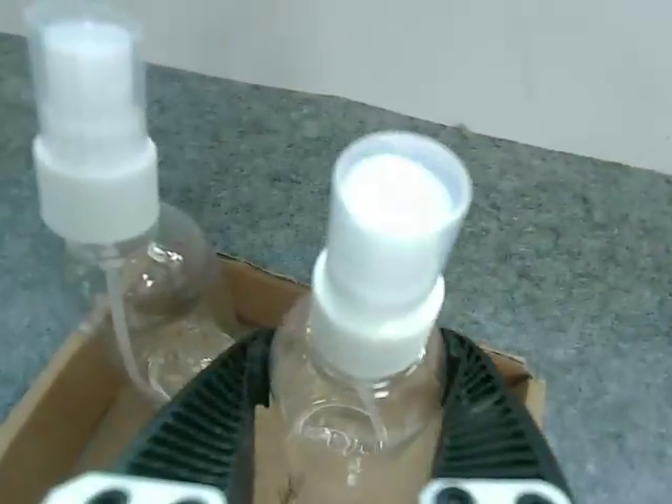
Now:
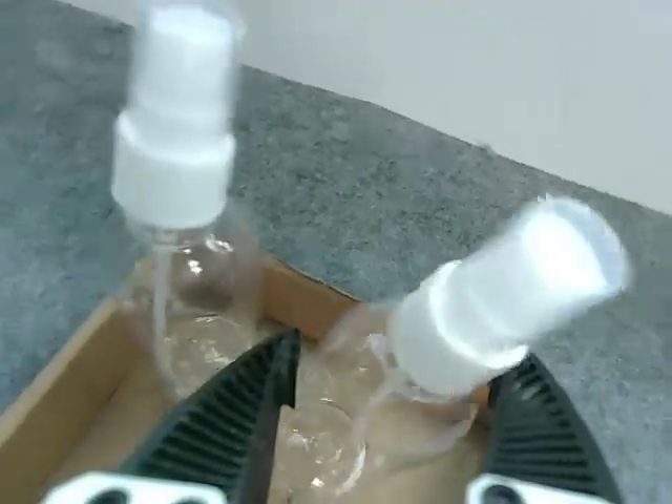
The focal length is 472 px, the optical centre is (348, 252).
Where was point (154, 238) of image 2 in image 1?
[98, 257]
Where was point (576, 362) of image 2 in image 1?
[568, 330]
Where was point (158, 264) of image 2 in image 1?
[107, 281]
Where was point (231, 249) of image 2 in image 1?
[178, 257]
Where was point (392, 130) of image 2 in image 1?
[363, 122]
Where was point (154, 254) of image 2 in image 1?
[103, 273]
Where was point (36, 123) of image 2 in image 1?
[12, 160]
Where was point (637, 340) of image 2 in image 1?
[631, 301]
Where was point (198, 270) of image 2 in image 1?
[150, 282]
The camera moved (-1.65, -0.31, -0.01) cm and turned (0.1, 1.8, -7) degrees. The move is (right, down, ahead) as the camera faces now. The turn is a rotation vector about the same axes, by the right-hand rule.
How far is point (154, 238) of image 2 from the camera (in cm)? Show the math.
Same point in image 1: (98, 257)
Lens distortion: small
Corrected for the turn = (98, 257) rotated by (-0.1, -1.8, 7) degrees = (80, 226)
Parallax in x = 80 - 154 = -74 px
Pixels from centre = 80 - 348 = -268 px
Depth = (focal length * move right - pixels from centre * move ahead) / parallax = (472 * (-1.65) - (-268) * (-0.01)) / (-74) = (-778.8 - 2.68) / (-74) = -781.48 / (-74) = 10.6 cm
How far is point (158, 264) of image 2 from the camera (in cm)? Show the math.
Same point in image 1: (107, 281)
Lens distortion: small
Corrected for the turn = (107, 281) rotated by (-0.1, -1.8, 7) degrees = (86, 251)
Parallax in x = 86 - 158 = -72 px
Pixels from centre = 86 - 348 = -262 px
Depth = (focal length * move right - pixels from centre * move ahead) / parallax = (472 * (-1.65) - (-262) * (-0.01)) / (-72) = (-778.8 - 2.62) / (-72) = -781.42 / (-72) = 10.9 cm
